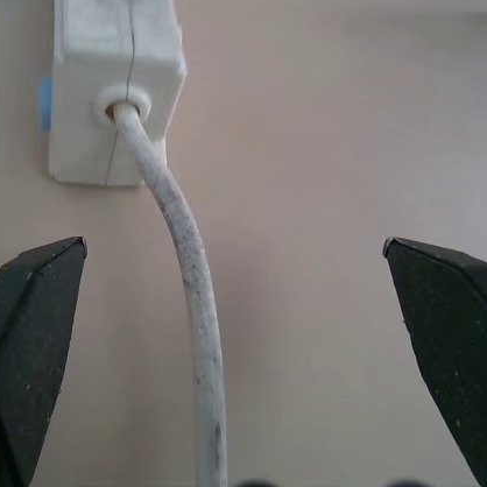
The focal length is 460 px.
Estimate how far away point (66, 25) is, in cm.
12.2
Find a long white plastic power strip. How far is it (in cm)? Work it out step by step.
Location: (117, 33)
Edges: (54, 59), (185, 63)
Size in the image = sqrt((185 - 54)^2 + (63 - 59)^2) = 131 px
Physical size: about 3.4 cm
Depth = focal length * physical size / size in the image = 460 * 3.4 / 131 = 11.9 cm
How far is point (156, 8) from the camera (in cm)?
13.3
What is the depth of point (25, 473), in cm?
6.9
